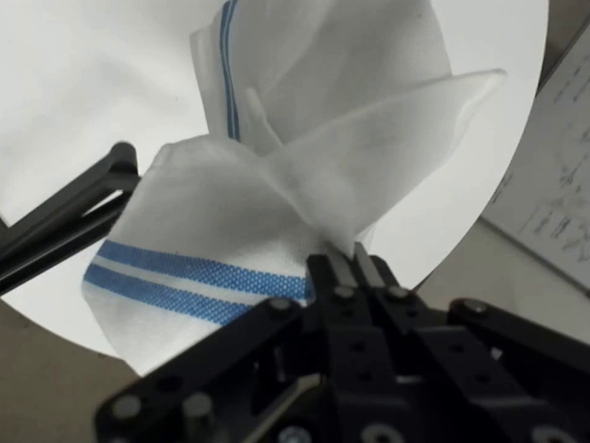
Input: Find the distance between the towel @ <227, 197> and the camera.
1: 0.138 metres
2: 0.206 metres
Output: 2
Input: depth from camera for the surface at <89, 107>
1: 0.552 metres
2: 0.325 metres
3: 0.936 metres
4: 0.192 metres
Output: 1
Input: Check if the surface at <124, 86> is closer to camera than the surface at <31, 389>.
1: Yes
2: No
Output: 1
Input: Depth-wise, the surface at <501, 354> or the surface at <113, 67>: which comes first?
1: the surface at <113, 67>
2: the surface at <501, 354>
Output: 2
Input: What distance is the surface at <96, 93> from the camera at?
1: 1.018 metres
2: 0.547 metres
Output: 2
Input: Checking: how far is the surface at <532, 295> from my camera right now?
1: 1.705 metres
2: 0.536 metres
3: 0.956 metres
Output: 1
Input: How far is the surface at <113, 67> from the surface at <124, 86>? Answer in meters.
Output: 0.025 metres
